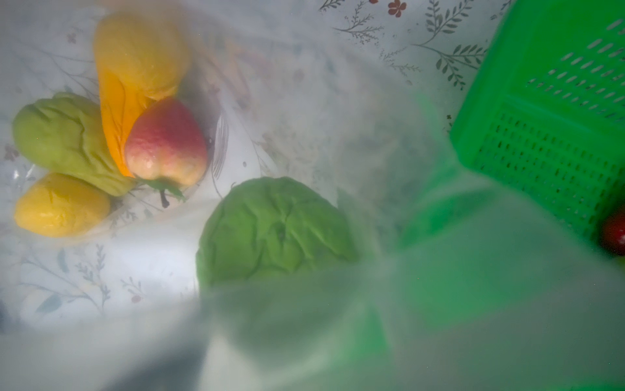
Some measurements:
Which object has the greater depth, the point at column 124, row 350 or the red fruit at column 165, row 142?
Answer:
The point at column 124, row 350
Which object has the greater depth, the point at column 189, row 258 or the point at column 485, row 89?
Answer:
The point at column 189, row 258
Which object has the greater depth, the point at column 238, row 173 or the point at column 535, row 19?
Answer:
The point at column 238, row 173
distance camera the point at column 52, row 211
(Unit: centimeters)
Answer:
17.9 cm
What's the depth to the point at column 556, row 159? (Unit: centimeters)
Answer:
19.5 cm
